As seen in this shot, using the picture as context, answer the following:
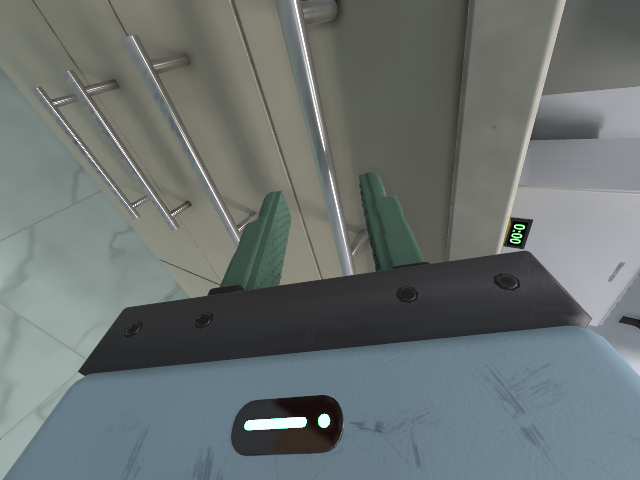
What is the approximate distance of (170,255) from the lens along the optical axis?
63.0 cm

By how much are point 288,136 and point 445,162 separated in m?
0.124

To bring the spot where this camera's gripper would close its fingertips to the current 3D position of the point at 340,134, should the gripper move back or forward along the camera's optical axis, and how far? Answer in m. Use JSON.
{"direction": "forward", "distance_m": 0.041}

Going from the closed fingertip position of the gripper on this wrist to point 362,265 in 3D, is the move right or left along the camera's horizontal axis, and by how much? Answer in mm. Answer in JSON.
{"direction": "right", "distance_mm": 43}

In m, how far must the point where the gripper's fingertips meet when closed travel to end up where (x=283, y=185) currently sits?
0.119

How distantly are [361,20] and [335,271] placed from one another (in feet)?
0.746

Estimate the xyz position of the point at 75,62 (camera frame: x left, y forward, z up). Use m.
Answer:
(0.296, 0.316, 0.215)

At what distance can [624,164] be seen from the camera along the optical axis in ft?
1.208

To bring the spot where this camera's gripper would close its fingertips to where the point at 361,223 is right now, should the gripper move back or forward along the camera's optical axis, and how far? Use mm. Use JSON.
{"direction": "forward", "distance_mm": 86}

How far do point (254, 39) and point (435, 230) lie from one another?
0.189m

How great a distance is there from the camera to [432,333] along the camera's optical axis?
5.1 centimetres

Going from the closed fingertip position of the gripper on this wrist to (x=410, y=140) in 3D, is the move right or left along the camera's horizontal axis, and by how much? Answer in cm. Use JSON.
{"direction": "right", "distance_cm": 5.7}

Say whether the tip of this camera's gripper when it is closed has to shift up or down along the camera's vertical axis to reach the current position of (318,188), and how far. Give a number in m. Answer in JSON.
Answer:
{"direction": "up", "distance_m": 0.022}

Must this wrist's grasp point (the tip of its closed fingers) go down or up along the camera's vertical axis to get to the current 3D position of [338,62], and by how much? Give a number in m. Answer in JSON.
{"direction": "up", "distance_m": 0.086}

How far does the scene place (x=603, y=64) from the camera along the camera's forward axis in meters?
0.324

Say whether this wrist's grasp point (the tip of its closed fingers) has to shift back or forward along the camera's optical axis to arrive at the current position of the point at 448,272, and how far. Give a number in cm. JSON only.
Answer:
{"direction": "back", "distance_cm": 9.0}

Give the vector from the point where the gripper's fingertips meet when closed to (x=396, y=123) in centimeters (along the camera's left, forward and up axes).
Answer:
(-4.7, 1.6, 5.0)

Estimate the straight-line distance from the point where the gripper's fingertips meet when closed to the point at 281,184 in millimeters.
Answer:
121

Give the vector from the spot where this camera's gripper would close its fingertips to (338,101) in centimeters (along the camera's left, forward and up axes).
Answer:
(-1.1, 2.6, 7.0)

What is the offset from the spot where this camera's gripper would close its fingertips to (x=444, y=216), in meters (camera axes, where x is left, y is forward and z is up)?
(-0.089, 0.039, -0.007)
